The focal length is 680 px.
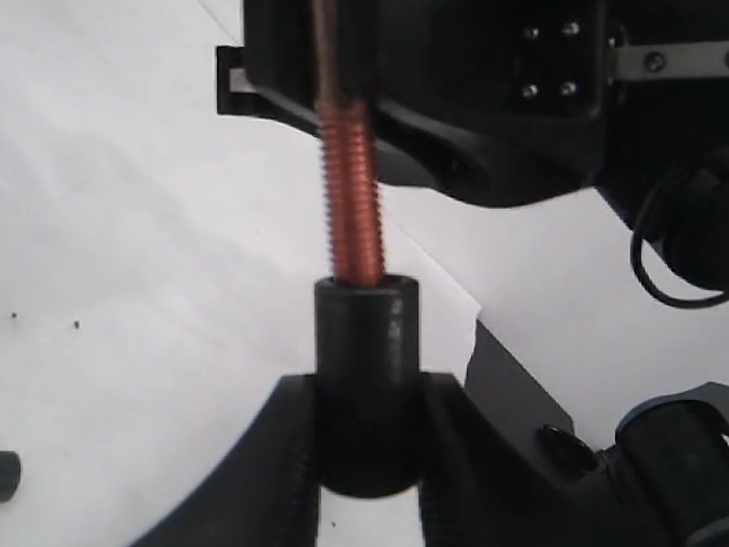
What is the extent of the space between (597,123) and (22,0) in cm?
48.1

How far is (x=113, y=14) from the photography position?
0.570 metres

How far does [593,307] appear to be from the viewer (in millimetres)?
723

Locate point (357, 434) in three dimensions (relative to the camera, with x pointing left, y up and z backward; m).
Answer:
(0.001, -0.025, -0.107)

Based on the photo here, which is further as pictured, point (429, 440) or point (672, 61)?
point (672, 61)

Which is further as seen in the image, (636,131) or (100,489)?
(100,489)

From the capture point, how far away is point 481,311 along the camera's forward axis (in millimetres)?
760

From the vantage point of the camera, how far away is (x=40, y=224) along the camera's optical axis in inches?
13.84

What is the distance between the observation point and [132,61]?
542 millimetres

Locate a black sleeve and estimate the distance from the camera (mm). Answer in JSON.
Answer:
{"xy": [364, 388], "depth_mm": 106}

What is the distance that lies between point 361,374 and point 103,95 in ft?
1.444

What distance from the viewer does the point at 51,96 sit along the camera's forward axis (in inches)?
17.00

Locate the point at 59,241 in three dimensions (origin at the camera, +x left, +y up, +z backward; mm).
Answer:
(159, 17, -353)

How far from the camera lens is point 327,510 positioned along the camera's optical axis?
373 mm

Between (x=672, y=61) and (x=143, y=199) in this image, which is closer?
(x=672, y=61)

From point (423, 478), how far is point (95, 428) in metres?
0.228

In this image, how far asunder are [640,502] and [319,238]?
31.2 cm

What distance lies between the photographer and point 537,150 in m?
0.131
